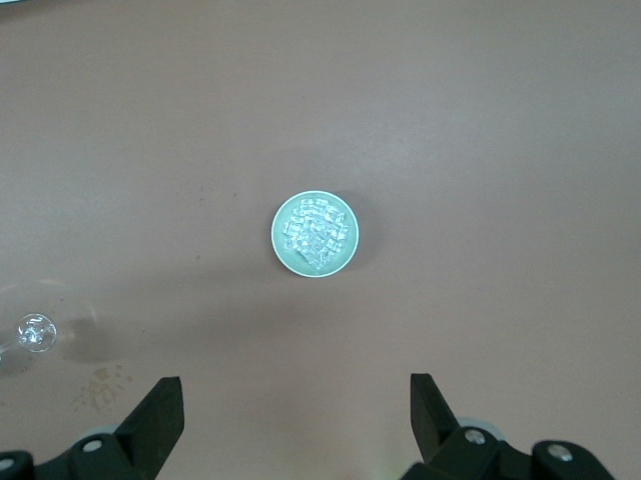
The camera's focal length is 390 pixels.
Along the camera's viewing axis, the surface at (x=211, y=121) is 24.8 inches out.
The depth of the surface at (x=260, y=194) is 25.3 inches.
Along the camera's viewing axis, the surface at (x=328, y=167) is 25.0 inches out.
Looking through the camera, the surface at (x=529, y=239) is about 25.2 inches away.
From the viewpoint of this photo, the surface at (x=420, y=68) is 24.1 inches away.
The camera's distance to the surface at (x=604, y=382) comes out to 26.3 inches.
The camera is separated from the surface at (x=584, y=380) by 26.3 inches.
